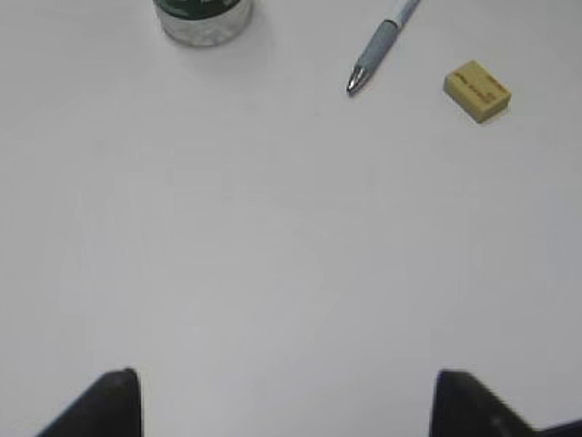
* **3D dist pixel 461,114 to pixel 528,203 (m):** 0.065
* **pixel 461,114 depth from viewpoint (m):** 0.409
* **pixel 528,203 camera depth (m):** 0.381
